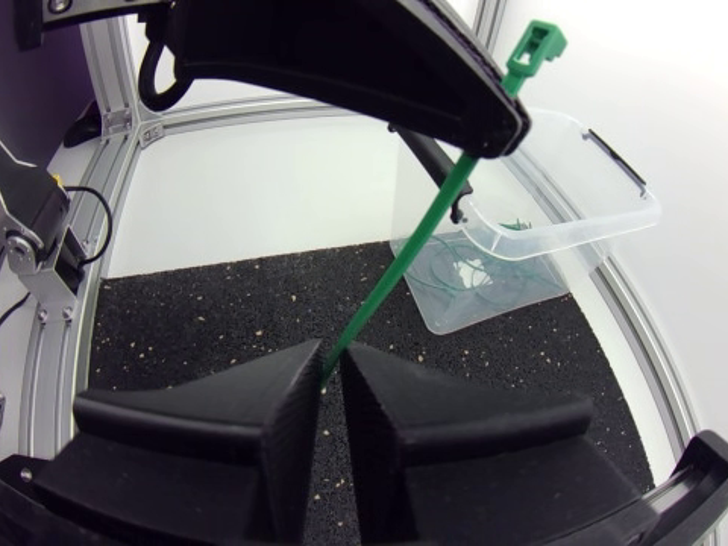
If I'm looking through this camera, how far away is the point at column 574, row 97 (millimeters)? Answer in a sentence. The point at column 574, row 97 has a depth from the camera of 447 mm.
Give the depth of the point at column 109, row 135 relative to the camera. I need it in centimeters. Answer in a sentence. Seen from the camera, the point at column 109, row 135 lies at a depth of 46.1 cm.
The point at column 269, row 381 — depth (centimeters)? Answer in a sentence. The point at column 269, row 381 has a depth from the camera of 6.0 cm.
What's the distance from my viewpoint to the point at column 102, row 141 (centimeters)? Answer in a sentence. The z-distance from the camera to the point at column 102, row 141 is 45.2 cm.
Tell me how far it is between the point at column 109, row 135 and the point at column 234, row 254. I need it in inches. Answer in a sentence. The distance of the point at column 109, row 135 from the point at column 234, row 254 is about 15.1 in.
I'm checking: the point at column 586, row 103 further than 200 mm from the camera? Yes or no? yes
